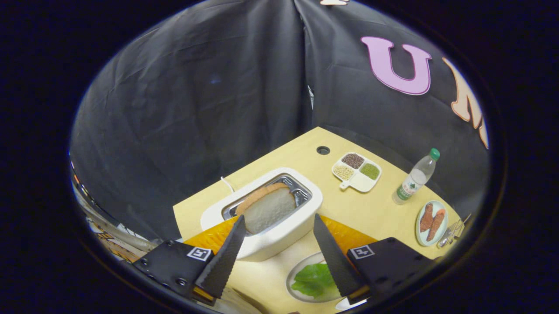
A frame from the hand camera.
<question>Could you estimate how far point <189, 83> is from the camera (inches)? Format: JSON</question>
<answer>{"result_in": 15.3}</answer>
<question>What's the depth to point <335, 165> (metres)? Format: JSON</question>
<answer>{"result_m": 0.473}</answer>
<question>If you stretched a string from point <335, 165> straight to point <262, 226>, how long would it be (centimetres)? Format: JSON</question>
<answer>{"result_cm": 36.5}</answer>
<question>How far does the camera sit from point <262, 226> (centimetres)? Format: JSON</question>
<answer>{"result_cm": 19.1}</answer>
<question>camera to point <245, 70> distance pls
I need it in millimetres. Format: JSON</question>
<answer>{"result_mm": 477}</answer>
